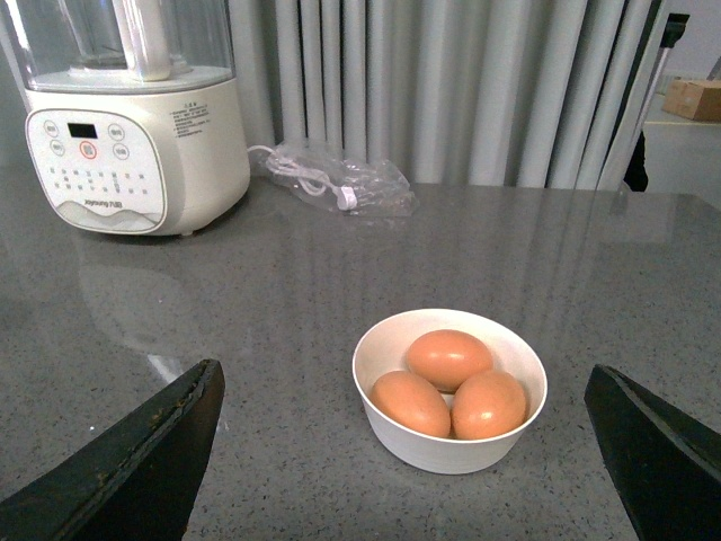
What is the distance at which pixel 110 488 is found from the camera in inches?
2.48

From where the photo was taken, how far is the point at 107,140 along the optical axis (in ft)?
1.460

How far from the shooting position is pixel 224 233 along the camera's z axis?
551 millimetres

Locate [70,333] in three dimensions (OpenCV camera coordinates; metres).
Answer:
(-0.250, 0.049, 0.381)

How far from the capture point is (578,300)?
1.399ft

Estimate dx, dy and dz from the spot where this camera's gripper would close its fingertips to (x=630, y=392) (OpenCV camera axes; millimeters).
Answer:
(45, 0, -13)

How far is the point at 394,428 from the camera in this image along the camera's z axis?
0.811 ft

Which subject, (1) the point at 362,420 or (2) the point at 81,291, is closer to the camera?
(1) the point at 362,420

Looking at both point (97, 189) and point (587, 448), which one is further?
point (97, 189)

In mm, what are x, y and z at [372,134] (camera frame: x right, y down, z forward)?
(16, -215, 681)

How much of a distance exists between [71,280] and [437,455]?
0.411 m

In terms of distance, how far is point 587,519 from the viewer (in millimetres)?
239

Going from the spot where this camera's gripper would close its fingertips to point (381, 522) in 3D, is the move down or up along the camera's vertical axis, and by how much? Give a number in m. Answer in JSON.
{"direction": "down", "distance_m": 0.109}

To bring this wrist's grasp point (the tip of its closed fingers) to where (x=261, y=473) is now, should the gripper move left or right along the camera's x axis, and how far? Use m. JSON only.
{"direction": "left", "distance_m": 0.067}

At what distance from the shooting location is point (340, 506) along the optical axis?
0.806 ft

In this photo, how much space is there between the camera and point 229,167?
21.29 inches

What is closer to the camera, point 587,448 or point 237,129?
point 587,448

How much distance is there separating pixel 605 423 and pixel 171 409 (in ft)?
0.284

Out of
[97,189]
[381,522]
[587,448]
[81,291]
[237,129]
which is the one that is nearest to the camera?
[381,522]

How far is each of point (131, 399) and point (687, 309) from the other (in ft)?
1.573

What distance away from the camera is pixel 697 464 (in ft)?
0.234

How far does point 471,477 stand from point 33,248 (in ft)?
1.759

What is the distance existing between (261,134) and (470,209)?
1.112ft

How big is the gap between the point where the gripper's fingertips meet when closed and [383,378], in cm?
18.9

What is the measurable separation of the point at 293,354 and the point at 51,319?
0.748 ft

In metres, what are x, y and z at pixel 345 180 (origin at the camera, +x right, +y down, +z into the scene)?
(-0.023, -0.133, 0.627)

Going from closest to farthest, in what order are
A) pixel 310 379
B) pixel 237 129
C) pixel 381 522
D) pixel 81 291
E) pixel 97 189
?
pixel 381 522 < pixel 310 379 < pixel 81 291 < pixel 97 189 < pixel 237 129
